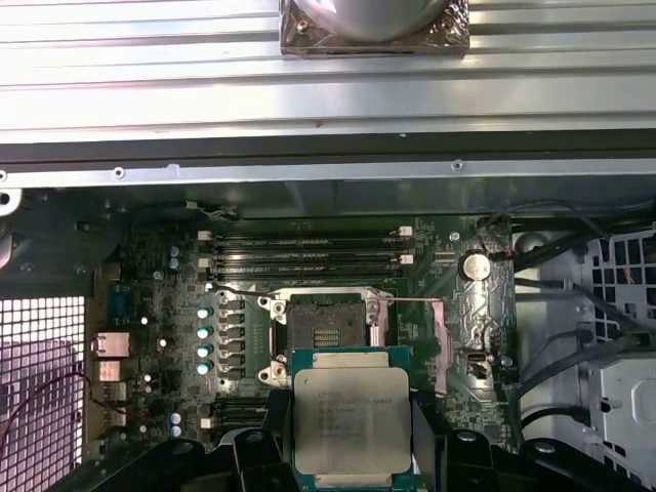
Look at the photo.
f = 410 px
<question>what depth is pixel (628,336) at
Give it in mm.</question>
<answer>That's 237 mm.</answer>
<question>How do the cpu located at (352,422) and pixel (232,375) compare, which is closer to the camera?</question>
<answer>The cpu located at (352,422) is the nearer one.</answer>
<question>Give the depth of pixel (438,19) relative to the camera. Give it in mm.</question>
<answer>330 mm.</answer>
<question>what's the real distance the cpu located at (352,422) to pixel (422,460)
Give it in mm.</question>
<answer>Around 30 mm.</answer>
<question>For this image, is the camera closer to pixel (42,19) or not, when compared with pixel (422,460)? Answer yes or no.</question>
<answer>No</answer>
